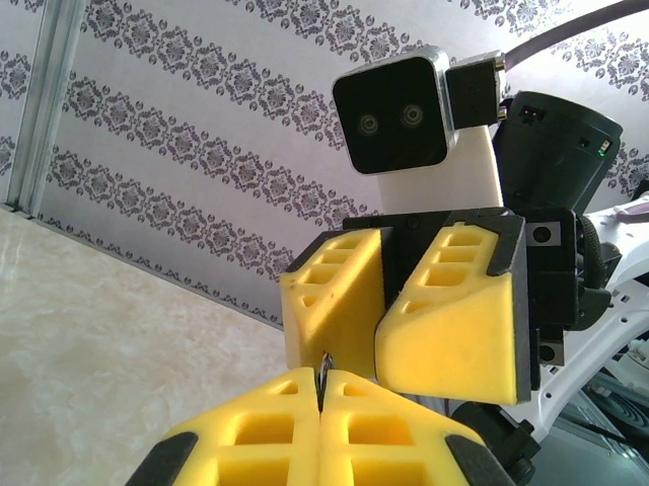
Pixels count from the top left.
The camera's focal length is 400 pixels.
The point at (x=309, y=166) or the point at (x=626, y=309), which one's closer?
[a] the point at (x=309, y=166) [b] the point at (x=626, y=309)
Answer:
b
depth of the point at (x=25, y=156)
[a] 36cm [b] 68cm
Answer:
b
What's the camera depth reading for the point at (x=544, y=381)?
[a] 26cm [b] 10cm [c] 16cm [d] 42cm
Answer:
d
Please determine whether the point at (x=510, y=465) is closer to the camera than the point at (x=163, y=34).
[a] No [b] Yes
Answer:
b
